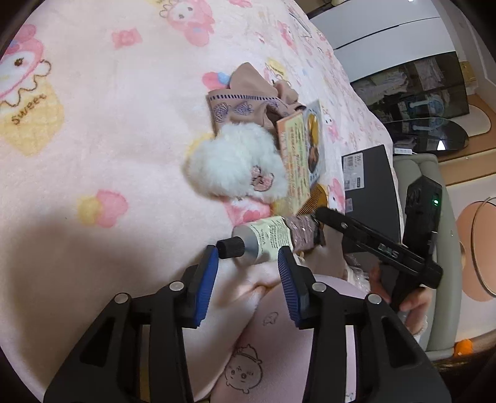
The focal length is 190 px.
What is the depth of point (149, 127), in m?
0.102
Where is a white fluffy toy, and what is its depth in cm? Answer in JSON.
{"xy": [241, 162], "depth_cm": 12.2}
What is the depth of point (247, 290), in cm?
13.5
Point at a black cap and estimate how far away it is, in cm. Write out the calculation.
Pixel: (231, 246)
Endpoints: (228, 238), (233, 257)
Size in the image = √((233 − 228)² + (257 − 238)²) = 20 px
Physical size ≈ 1.3 cm
Distance = focal length × physical size / size in the image = 190 × 1.3 / 20 = 12.3 cm
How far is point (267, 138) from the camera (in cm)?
14.4
